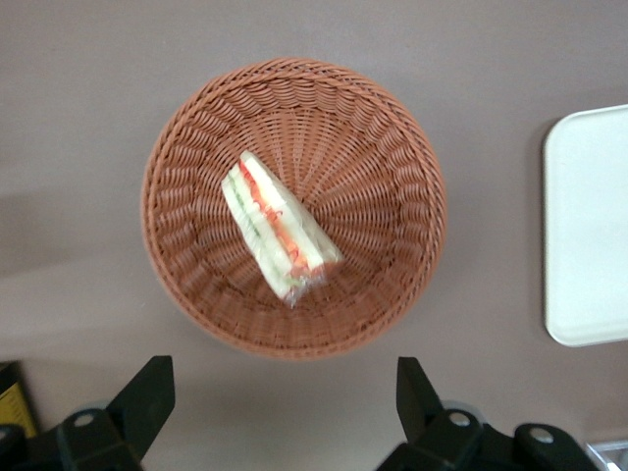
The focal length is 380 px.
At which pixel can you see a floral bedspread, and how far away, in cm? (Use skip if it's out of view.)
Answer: skip
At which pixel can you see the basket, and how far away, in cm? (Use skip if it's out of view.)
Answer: (339, 182), 39.4 cm
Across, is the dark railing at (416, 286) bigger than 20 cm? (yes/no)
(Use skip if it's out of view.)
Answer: skip
